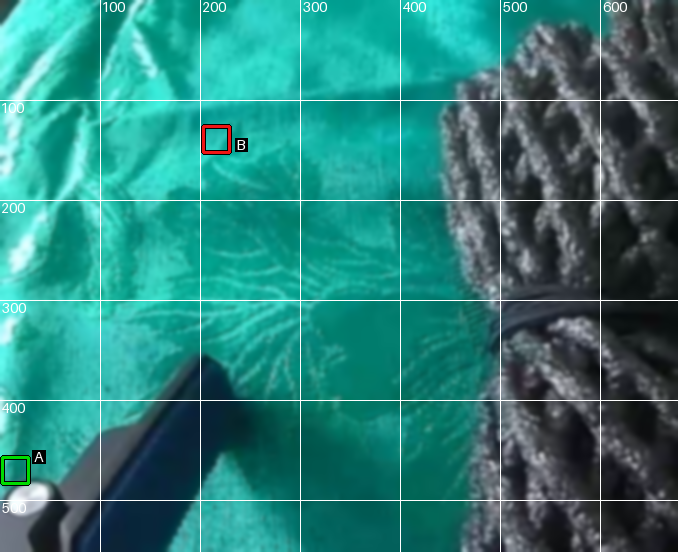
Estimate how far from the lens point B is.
Roughly 6 in from the viewpoint.
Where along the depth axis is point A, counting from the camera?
Roughly 5 in.
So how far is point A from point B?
4 in
